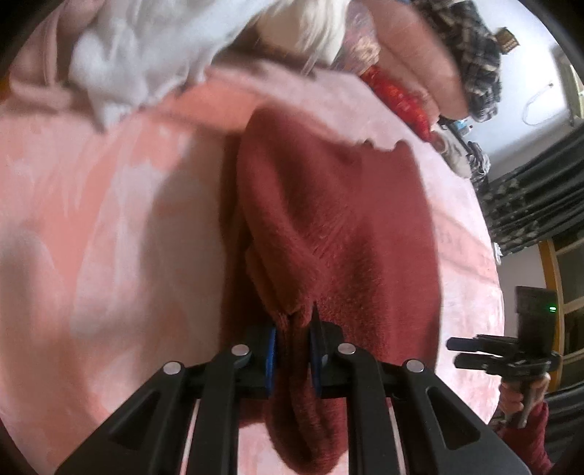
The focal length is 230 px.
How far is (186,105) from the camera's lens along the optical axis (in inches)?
7.75

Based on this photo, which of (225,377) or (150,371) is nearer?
(225,377)

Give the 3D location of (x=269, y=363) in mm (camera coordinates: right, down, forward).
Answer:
(-8, 42, 73)

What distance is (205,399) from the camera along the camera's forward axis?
0.167 ft

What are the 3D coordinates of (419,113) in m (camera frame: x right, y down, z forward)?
(0.387, -0.406, 0.507)

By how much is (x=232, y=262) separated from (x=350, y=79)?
56.6cm

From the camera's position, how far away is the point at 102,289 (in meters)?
0.114

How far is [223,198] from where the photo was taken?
0.183 meters

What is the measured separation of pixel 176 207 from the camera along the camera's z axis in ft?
0.531

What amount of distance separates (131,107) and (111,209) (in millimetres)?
109

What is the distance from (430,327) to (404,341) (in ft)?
0.250

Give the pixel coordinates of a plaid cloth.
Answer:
(471,65)

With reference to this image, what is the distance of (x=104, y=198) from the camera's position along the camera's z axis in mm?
132

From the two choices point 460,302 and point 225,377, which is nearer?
point 225,377

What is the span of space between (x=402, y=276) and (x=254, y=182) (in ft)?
0.687

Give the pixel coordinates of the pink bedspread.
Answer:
(109,237)

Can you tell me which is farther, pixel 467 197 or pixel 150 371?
pixel 467 197

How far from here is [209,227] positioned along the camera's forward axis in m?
0.170

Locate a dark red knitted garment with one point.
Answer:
[336,233]

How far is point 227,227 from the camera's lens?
0.177 meters
